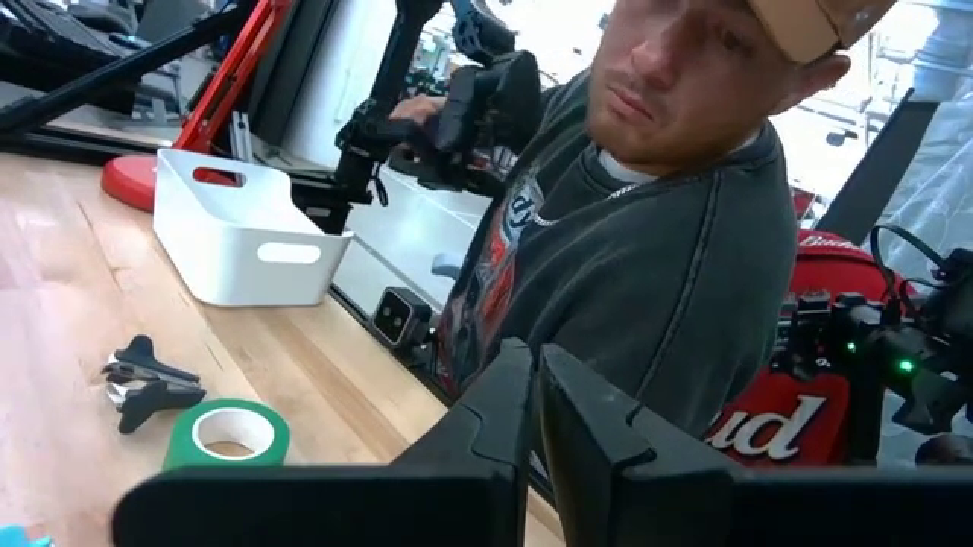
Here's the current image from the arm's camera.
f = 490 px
Looking through the wrist camera, do I go up or down to face the green tape @ (224, 420) head-on? Tell me briefly.
Down, in its own frame.
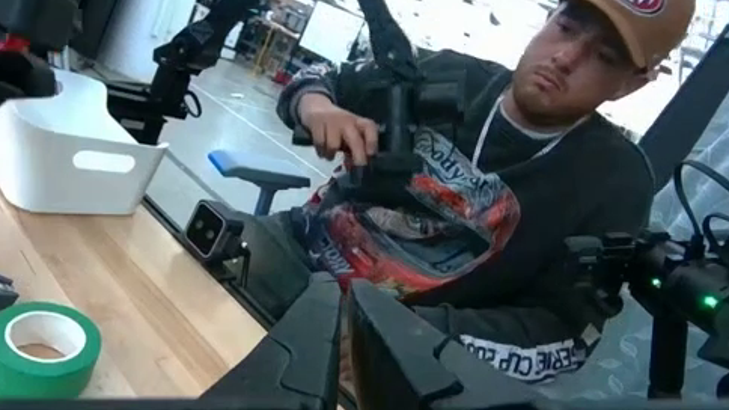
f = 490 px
Looking through the wrist camera, do I go up or down to face the green tape @ (15, 374) head-on? Tell me briefly.
Down, in its own frame.
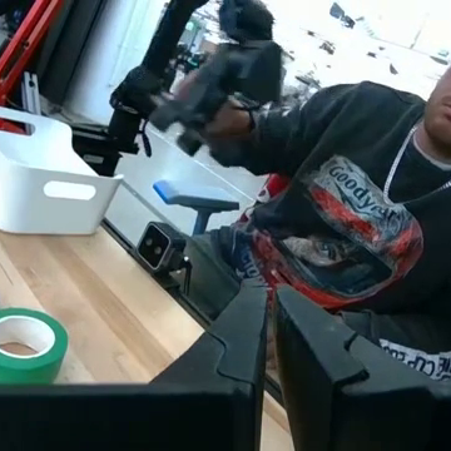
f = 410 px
Looking through the wrist camera, do I go up or down to face the green tape @ (21, 326) head-on? Tell me briefly.
Down, in its own frame.
